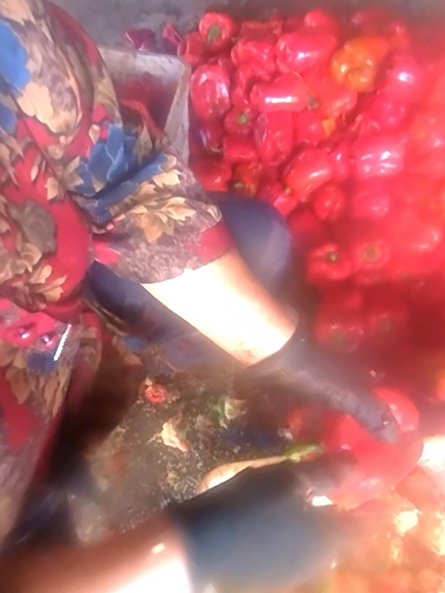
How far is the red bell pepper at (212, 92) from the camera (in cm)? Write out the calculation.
Edges: (209, 63), (209, 121)
Real size ≈ 13.3 cm
Apparent size = 121 - 63 = 58 px
Focal length ≈ 420 px
Depth = focal length · real size / apparent size = 420 · 13.3 / 58 = 96.3 cm
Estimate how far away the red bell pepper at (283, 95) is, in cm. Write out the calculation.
Edges: (250, 94), (308, 92)
Real size ≈ 12.5 cm
Apparent size = √((308 - 250)² + (94 - 92)²) = 58 px
Depth = focal length · real size / apparent size = 420 · 12.5 / 58 = 90.5 cm
